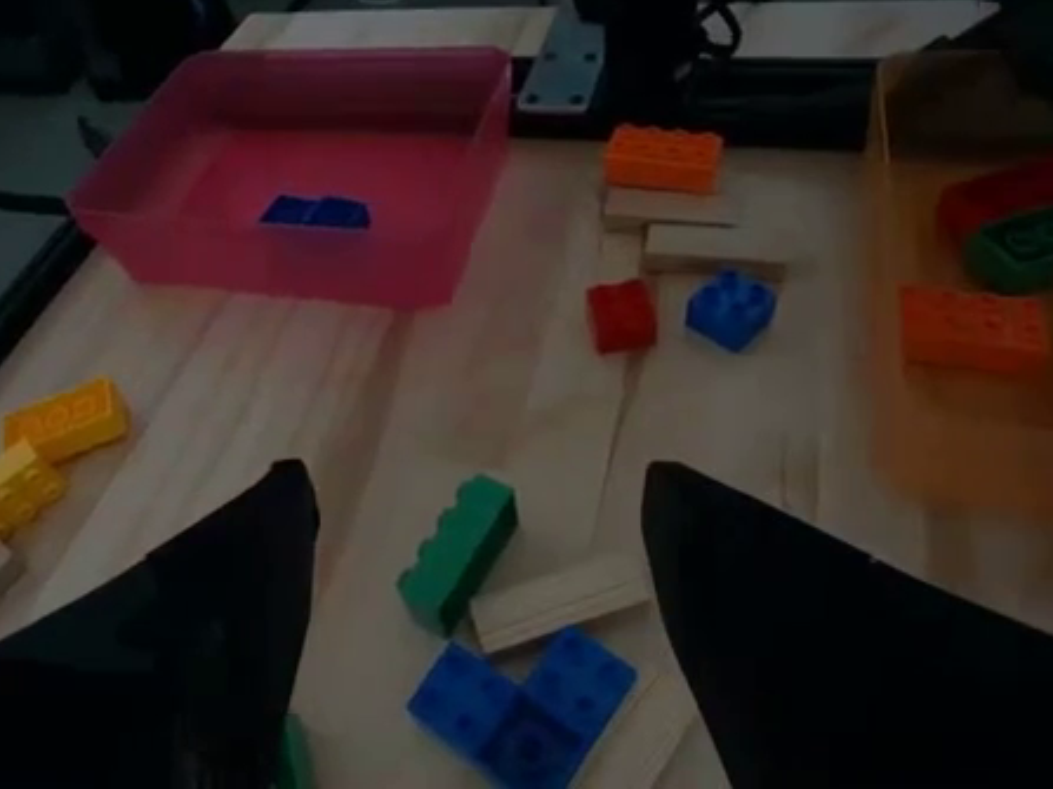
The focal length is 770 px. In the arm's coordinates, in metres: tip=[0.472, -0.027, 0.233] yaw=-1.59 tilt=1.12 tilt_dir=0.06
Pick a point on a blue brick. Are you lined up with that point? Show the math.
Blue brick: at (521, 693)
Where the gripper would land if lowered straight down: below the picture
Gap right in the picture: about -0.004 m
Gap up in the picture: about 0.050 m
Picture right, in the arm's axes = (cos(yaw), sin(yaw)) = (cos(-1.59), sin(-1.59)) = (-0.019, -1.000)
Picture up, in the arm's axes = (-sin(yaw), cos(yaw)) = (1.000, -0.019)
Move = gap right * picture right + gap up * picture up = -0.004 * (-0.019, -1.000) + 0.050 * (1.000, -0.019) = (0.050, 0.003) m
Target = tip + move = (0.472, -0.027) + (0.050, 0.003) = (0.522, -0.024) m
Distance to move = sqrt(0.050^2 + 0.003^2) = 0.050 m
Lined up (within 0.02 m)? 0.050 >= 0.02, so no
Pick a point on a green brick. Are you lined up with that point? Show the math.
Green brick: at (460, 552)
Where the gripper would land if lowered straight down: below the picture
Gap right in the picture: about -0.023 m
Gap up in the picture: about 0.104 m
Picture right, in the arm's axes = (cos(yaw), sin(yaw)) = (cos(-1.59), sin(-1.59)) = (-0.019, -1.000)
Picture up, in the arm's axes = (-sin(yaw), cos(yaw)) = (1.000, -0.019)
Move = gap right * picture right + gap up * picture up = -0.023 * (-0.019, -1.000) + 0.104 * (1.000, -0.019) = (0.104, 0.021) m
Target = tip + move = (0.472, -0.027) + (0.104, 0.021) = (0.576, -0.006) m
Distance to move = sqrt(0.104^2 + 0.021^2) = 0.106 m
Lined up (within 0.02 m)? 0.106 >= 0.02, so no
